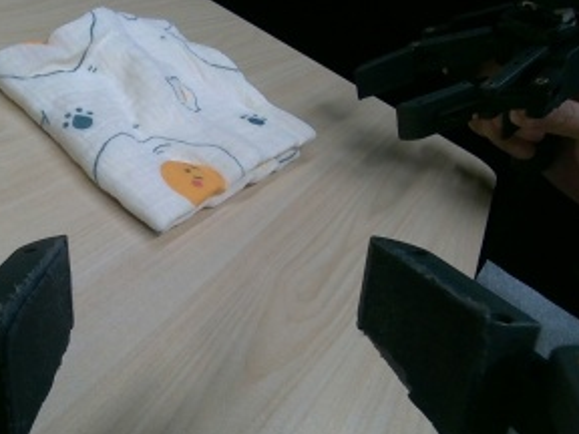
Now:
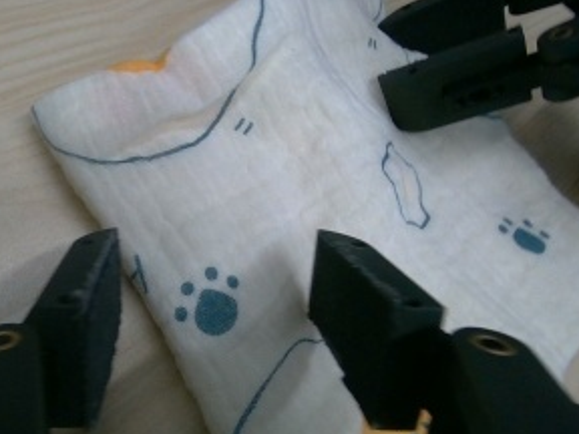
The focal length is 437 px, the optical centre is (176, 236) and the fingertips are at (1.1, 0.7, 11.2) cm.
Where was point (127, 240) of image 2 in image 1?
[36, 105]
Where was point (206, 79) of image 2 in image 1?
[69, 46]
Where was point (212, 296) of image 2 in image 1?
[80, 117]
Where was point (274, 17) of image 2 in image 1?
[101, 22]
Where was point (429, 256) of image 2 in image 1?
[201, 121]
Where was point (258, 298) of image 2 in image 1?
[103, 118]
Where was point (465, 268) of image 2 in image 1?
[222, 126]
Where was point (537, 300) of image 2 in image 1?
[259, 138]
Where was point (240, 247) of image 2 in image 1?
[93, 104]
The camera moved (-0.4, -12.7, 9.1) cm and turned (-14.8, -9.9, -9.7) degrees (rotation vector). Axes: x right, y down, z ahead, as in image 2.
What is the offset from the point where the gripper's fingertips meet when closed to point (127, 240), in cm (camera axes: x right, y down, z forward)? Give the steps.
In image 1: (36, 105)
Lens distortion: small
Corrected for the turn = (36, 105) rotated by (14.8, 9.9, 9.7) degrees = (139, -42)
Shift in y = -42 − 240 = -282 px
Pixels from centre = -42 − 236 = -278 px
Depth = (focal length × move down − pixels from centre × move ahead) / shift = (437 × (-12.7) − (-278) × 9.1) / (-282) = (-5549.9 − (-2529.8)) / (-282) = -3020.1 / (-282) = 10.7 cm
Right of the camera = (x − centre x) × depth / focal length = (127 − 176) × 10.7 / 437 = -1.2 cm
Down from the camera = (y − centre y) × depth / focal length = (240 − 236) × 10.7 / 437 = 0.1 cm
From the fingertips = (right, down, depth) − fingertips = (-1.2, 0.1, 10.7) − (1.1, 0.7, 11.2) = (-2.3, -0.6, -0.5) cm
Between the fingers? maybe
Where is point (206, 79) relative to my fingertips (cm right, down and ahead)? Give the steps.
In image 1: (69, 46)
Lens distortion: small
Corrected for the turn = (69, 46) rotated by (14.8, 9.9, 9.7) degrees = (184, -114)
Shift in y = -114 − 79 = -193 px
Pixels from centre = -114 − 236 = -350 px
Depth = (focal length × move down − pixels from centre × move ahead) / shift = (437 × (-12.7) − (-350) × 9.1) / (-193) = (-5549.9 − (-3185)) / (-193) = -2364.9 / (-193) = 12.3 cm
Right of the camera = (x − centre x) × depth / focal length = (206 − 176) × 12.3 / 437 = 0.8 cm
Down from the camera = (y − centre y) × depth / focal length = (79 − 236) × 12.3 / 437 = -4.4 cm
From the fingertips = (right, down, depth) − fingertips = (0.8, -4.4, 12.3) − (1.1, 0.7, 11.2) = (-0.3, -5.1, 1.1) cm
Between the fingers? no
